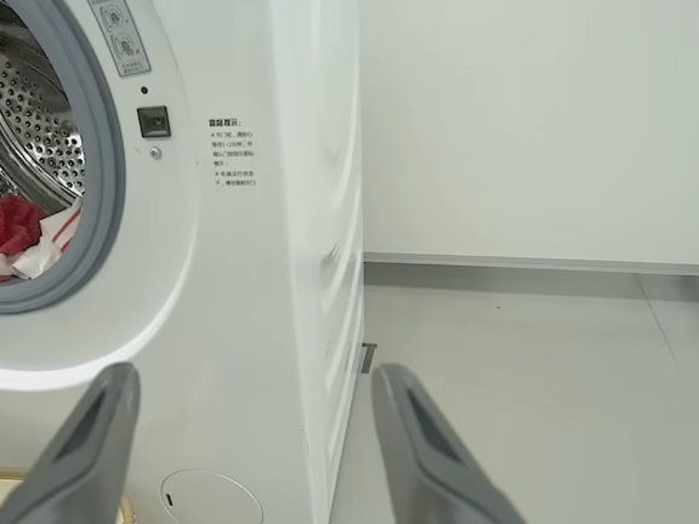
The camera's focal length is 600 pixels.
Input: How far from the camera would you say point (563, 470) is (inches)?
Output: 27.7
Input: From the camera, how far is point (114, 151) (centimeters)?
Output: 43.5
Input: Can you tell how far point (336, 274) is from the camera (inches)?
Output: 24.5
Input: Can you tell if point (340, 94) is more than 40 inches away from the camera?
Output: No
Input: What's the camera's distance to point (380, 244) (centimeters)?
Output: 107.6
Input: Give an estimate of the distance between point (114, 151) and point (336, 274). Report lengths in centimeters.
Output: 26.4
